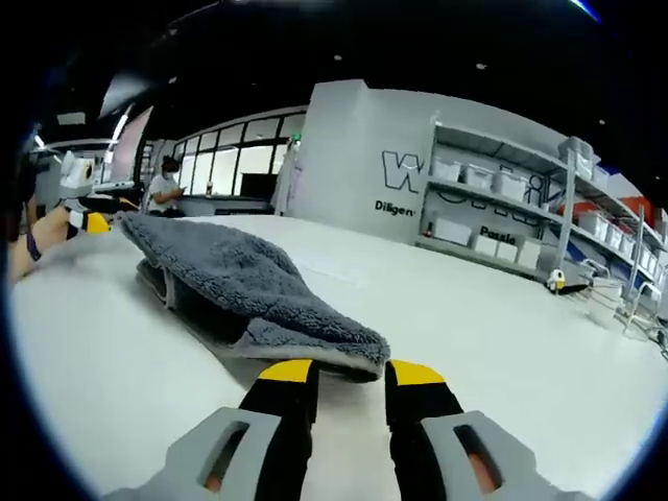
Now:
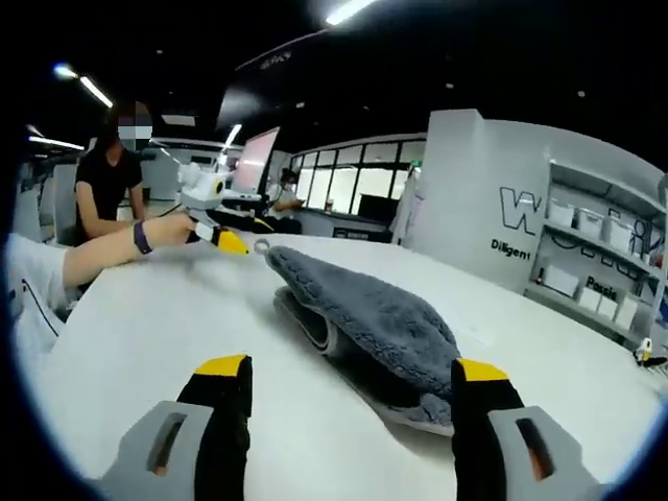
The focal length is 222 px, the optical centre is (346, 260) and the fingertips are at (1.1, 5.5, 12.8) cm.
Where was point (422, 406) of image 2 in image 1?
[248, 331]
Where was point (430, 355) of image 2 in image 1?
[259, 282]
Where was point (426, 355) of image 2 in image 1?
[253, 282]
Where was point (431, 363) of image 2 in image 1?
[260, 290]
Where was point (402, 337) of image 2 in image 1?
[227, 269]
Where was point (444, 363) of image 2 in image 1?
[277, 291]
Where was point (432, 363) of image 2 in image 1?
[261, 290]
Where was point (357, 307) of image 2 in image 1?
[189, 250]
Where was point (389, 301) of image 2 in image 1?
[221, 239]
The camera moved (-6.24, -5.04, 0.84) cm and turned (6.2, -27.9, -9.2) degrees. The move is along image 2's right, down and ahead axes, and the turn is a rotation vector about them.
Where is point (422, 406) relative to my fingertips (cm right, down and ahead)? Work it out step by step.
Same point in image 1: (248, 331)
Lens distortion: too large to triangulate
Depth by eye ≈ 13.4 cm
Right of the camera ≈ 5.8 cm
Down from the camera ≈ 11.1 cm
From the fingertips = (right, down, depth) − fingertips = (5.8, 11.1, 13.4) − (1.1, 5.5, 12.8) = (4.7, 5.6, 0.6) cm
Would closing now pinch that exact spot? no
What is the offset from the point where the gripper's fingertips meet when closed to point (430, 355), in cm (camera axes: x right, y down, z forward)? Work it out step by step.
Same point in image 1: (259, 282)
Lens distortion: too large to triangulate
Depth by eye ≈ 17.5 cm
Right of the camera ≈ 7.5 cm
Down from the camera ≈ 8.5 cm
From the fingertips = (right, down, depth) − fingertips = (7.5, 8.5, 17.5) − (1.1, 5.5, 12.8) = (6.4, 3.0, 4.7) cm
Would closing now pinch that exact spot? no
